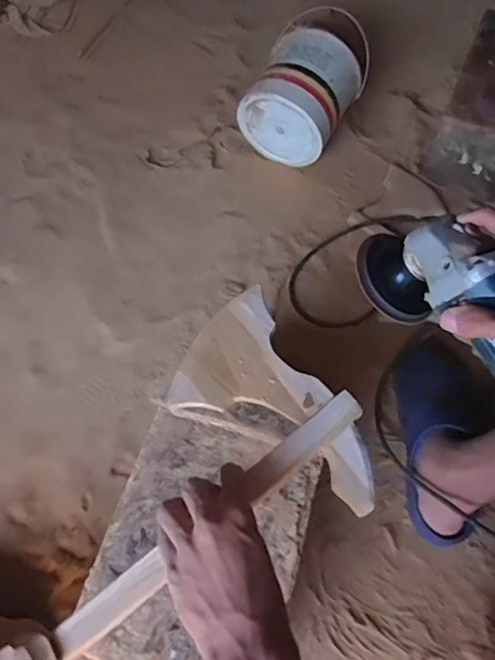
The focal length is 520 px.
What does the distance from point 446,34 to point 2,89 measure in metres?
1.01

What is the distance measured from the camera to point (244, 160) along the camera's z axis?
1.05 m

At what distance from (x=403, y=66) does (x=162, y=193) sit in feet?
2.00

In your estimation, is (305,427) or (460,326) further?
(305,427)

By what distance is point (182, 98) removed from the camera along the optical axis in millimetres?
1113

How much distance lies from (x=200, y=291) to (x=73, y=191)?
1.103 feet

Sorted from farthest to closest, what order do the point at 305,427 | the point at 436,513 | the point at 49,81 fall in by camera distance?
the point at 49,81
the point at 436,513
the point at 305,427

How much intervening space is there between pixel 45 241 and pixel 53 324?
169 mm

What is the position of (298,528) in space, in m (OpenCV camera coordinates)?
(0.058, 0.221, 0.602)

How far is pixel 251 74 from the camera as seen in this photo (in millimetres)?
1121

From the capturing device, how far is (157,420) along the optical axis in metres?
0.66

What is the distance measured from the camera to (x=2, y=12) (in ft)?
3.75

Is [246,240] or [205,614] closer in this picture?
[205,614]

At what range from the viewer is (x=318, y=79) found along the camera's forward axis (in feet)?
3.00

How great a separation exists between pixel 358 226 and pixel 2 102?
0.80 m

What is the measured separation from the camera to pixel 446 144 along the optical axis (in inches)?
36.90

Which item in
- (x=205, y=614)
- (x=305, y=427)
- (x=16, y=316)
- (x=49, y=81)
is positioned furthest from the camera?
(x=49, y=81)

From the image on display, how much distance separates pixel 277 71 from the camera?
3.012ft

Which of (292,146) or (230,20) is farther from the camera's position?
(230,20)

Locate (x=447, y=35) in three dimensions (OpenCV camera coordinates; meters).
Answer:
(0.466, -0.690, 1.180)

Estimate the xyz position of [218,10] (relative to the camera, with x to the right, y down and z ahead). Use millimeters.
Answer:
(-68, -748, 1184)

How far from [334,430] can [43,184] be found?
815mm

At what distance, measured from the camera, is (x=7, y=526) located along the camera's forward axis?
761 mm
